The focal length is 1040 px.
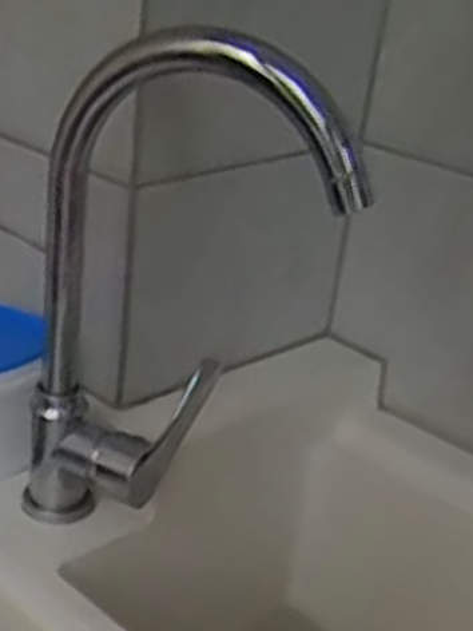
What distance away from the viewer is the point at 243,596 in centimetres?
90.2

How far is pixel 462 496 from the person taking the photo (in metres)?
0.807

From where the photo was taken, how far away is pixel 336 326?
0.923 metres

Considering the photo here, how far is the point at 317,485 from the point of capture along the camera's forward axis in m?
0.849

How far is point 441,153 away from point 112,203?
0.304 metres

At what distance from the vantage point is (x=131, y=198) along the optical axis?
71.7 centimetres

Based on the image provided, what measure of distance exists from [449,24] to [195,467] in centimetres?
37.7

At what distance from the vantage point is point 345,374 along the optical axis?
916mm

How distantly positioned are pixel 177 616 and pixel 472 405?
1.030 feet

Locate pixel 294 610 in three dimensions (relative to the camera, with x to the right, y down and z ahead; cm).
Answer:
(5.2, 25.7, 89.6)

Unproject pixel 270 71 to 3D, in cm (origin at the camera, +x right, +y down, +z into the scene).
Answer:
(1.6, -12.2, 56.5)

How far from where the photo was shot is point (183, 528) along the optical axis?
888 mm

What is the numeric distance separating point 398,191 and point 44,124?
27.9 cm

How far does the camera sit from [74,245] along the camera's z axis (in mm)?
663

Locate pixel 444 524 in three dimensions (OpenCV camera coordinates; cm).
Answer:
(15.8, 16.0, 80.3)

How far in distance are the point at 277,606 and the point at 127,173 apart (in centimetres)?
41.1

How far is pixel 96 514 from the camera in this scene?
0.736 m
